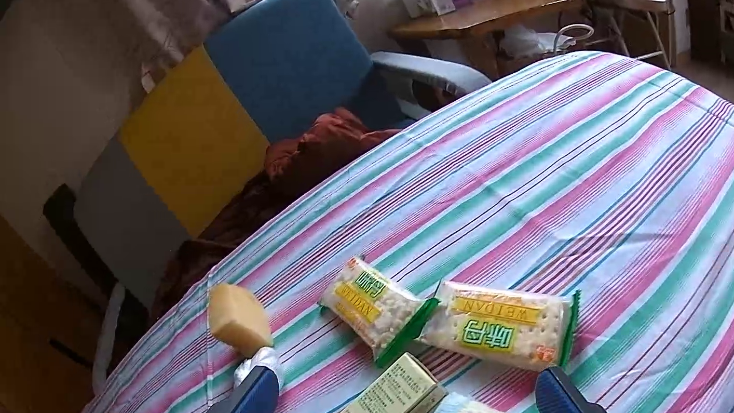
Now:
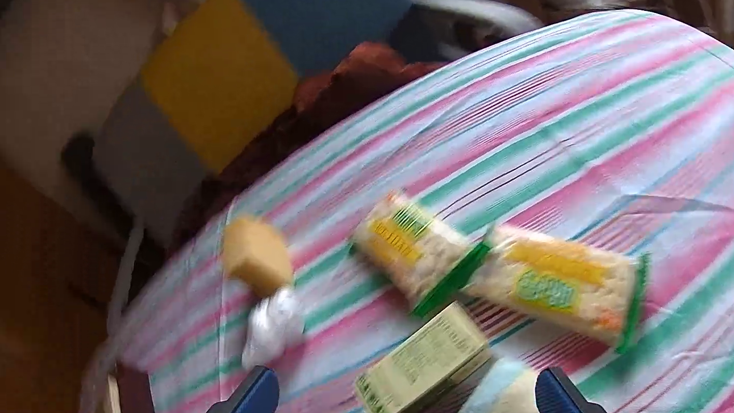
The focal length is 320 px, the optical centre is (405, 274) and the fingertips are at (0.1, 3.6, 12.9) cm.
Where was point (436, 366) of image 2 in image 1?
[396, 405]
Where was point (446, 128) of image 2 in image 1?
[401, 193]
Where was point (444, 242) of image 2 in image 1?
[399, 300]
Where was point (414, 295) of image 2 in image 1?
[375, 348]
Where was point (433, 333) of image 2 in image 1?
[391, 378]
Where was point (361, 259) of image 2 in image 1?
[331, 318]
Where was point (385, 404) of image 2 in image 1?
out of view
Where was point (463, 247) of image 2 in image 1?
[415, 304]
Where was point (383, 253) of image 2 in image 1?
[348, 313]
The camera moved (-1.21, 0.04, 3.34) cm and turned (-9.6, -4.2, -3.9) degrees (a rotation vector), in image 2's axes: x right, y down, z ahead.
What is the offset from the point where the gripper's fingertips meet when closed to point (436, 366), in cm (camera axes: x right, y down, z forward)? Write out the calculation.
Match in image 1: (396, 405)
Lens distortion: too large to triangulate
Depth ≈ 15.7 cm
Right of the camera ≈ 1.5 cm
Down from the camera ≈ 4.7 cm
From the fingertips = (right, down, depth) - fingertips = (1.5, 4.7, 15.7) - (0.1, 3.6, 12.9) = (1.4, 1.1, 2.8) cm
Is that point where the fingertips would close? no
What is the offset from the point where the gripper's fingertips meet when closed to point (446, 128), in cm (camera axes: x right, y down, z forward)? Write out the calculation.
Match in image 1: (401, 193)
Lens distortion: too large to triangulate
Depth ≈ 28.9 cm
Right of the camera ≈ 4.0 cm
Down from the camera ≈ -14.3 cm
From the fingertips = (right, down, depth) - fingertips = (4.0, -14.3, 28.9) - (0.1, 3.6, 12.9) = (3.9, -17.9, 16.0) cm
Is that point where the fingertips would close? no
